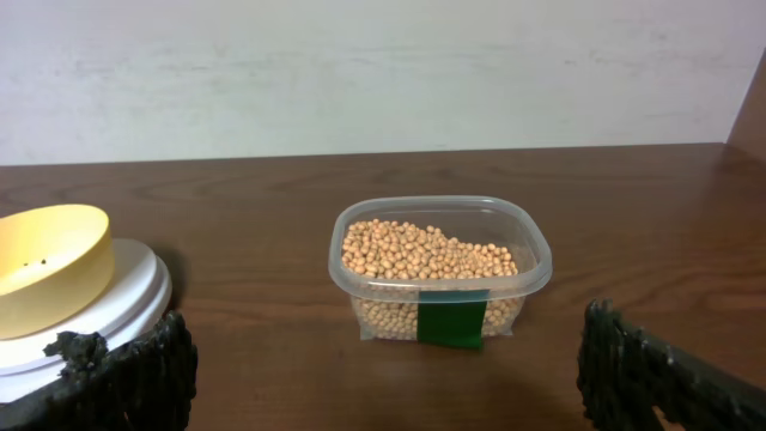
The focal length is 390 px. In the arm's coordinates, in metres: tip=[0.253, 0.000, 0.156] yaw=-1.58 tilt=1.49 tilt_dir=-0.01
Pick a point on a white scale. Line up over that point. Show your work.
White scale: pixel (123, 313)
Where the gripper would land: below the picture
Error right in the picture ≈ -0.194 m
Error up in the picture ≈ 0.145 m
Picture right, in the arm's axes = (cos(yaw), sin(yaw)) = (cos(-1.58), sin(-1.58)) = (-0.009, -1.000)
Picture up, in the arm's axes = (-sin(yaw), cos(yaw)) = (1.000, -0.009)
Move = error right × picture right + error up × picture up = -0.194 × (-0.009, -1.000) + 0.145 × (1.000, -0.009) = (0.147, 0.193) m
Goal = tip + move = (0.253, 0.000) + (0.147, 0.193) = (0.400, 0.193) m
Length of the move = √(0.147² + 0.193²) = 0.243 m
Already lined up (within 0.02 m)? 0.243 ≥ 0.02, so no
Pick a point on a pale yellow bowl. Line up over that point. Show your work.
Pale yellow bowl: pixel (49, 226)
Where the gripper would land: below the picture
Error right in the picture ≈ -0.277 m
Error up in the picture ≈ 0.204 m
Picture right, in the arm's axes = (cos(yaw), sin(yaw)) = (cos(-1.58), sin(-1.58)) = (-0.009, -1.000)
Picture up, in the arm's axes = (-sin(yaw), cos(yaw)) = (1.000, -0.009)
Move = error right × picture right + error up × picture up = -0.277 × (-0.009, -1.000) + 0.204 × (1.000, -0.009) = (0.206, 0.275) m
Goal = tip + move = (0.253, 0.000) + (0.206, 0.275) = (0.459, 0.275) m
Length of the move = √(0.206² + 0.275²) = 0.344 m
Already lined up (within 0.02 m)? 0.344 ≥ 0.02, so no
